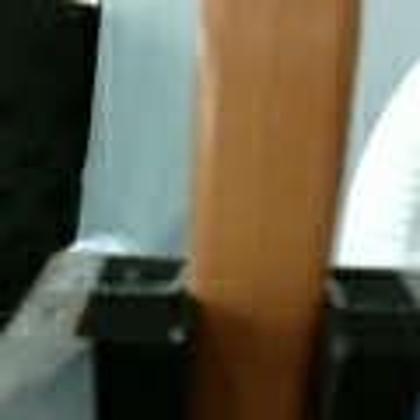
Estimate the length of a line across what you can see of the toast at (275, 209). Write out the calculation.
True size ~ 1.5 cm
Opposite edges: (195, 206), (335, 212)
Size in the image = sqrt((335 - 195)**2 + (212 - 206)**2) = 140 px
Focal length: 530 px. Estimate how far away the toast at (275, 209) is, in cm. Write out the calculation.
Depth = focal length * true size / size in the image = 530 * 1.5 / 140 = 5.7 cm
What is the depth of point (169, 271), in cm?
6.7
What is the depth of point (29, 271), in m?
0.76
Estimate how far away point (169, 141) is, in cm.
45.1
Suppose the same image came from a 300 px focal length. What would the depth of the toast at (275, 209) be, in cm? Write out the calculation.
Depth = focal length * true size / size in the image = 300 * 1.5 / 140 = 3.2 cm
